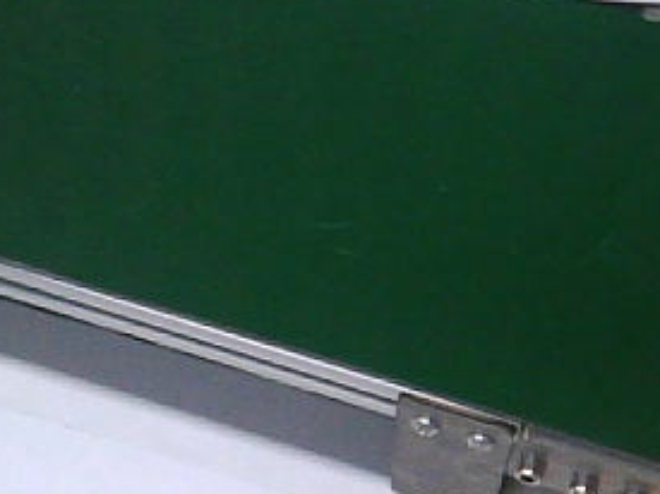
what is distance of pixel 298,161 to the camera 358 millimetres
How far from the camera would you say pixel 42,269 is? 338 millimetres
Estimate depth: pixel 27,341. 407 millimetres
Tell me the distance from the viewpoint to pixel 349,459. 384 millimetres
